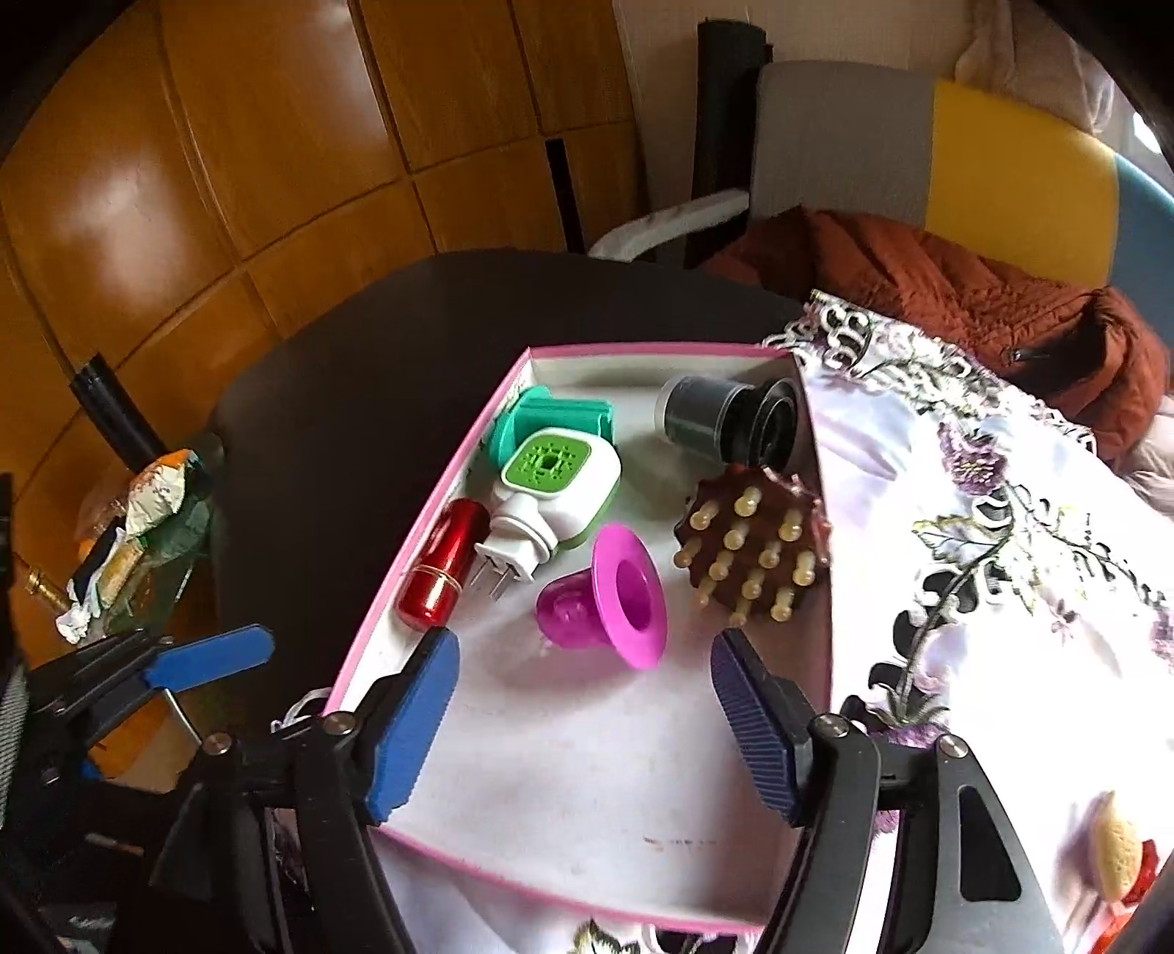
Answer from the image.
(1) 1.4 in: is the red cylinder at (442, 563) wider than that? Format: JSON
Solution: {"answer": false}
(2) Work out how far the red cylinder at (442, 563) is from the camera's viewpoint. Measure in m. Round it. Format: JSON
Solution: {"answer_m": 0.21}
